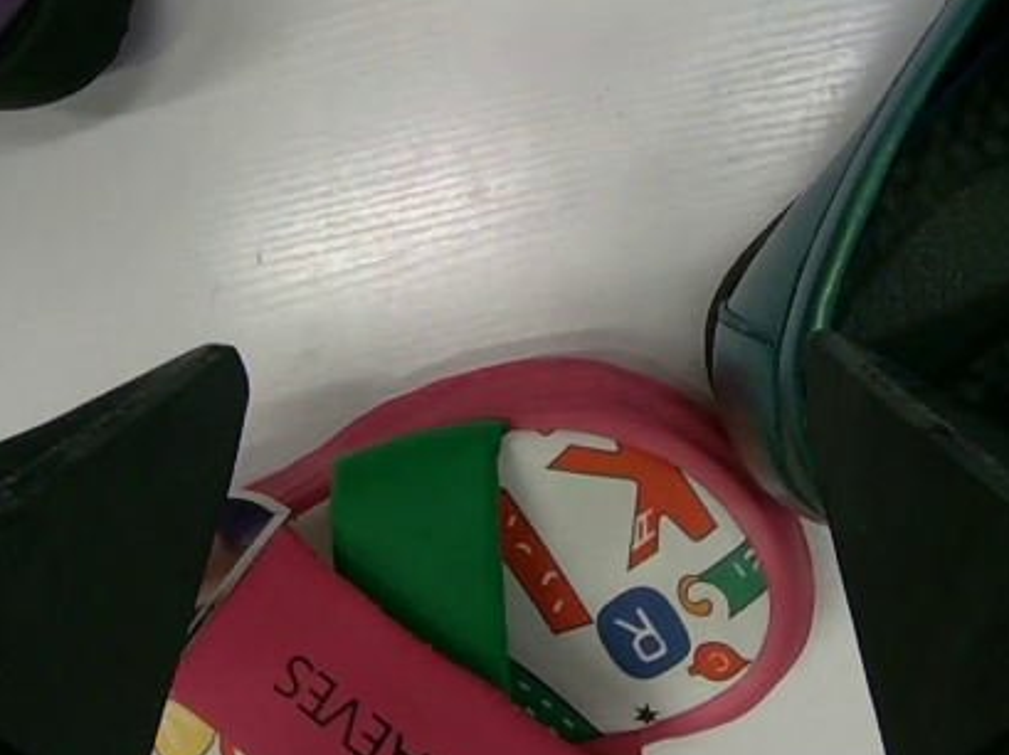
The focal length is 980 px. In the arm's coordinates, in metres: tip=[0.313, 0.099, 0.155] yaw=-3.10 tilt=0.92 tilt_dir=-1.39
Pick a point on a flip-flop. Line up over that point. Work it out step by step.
Flip-flop: at (499, 622)
Spot straight below the gripper: (617, 320)
Gap right in the image ~ -0.023 m
Gap up in the image ~ -0.067 m
Image right, in the arm's axes = (cos(yaw), sin(yaw)) = (cos(-3.10), sin(-3.10)) = (-0.999, -0.042)
Image up, in the arm's axes = (-sin(yaw), cos(yaw)) = (0.042, -0.999)
Move = gap right * image right + gap up * image up = -0.023 * (-0.999, -0.042) + (-0.067) * (0.042, -0.999) = (0.020, 0.068) m
New position = tip + move = (0.313, 0.099) + (0.020, 0.068) = (0.333, 0.167) m
Length of the move = sqrt(0.020**2 + 0.068**2) = 0.071 m
Lined up before the move (within 0.02 m)? 0.071 >= 0.02, so no
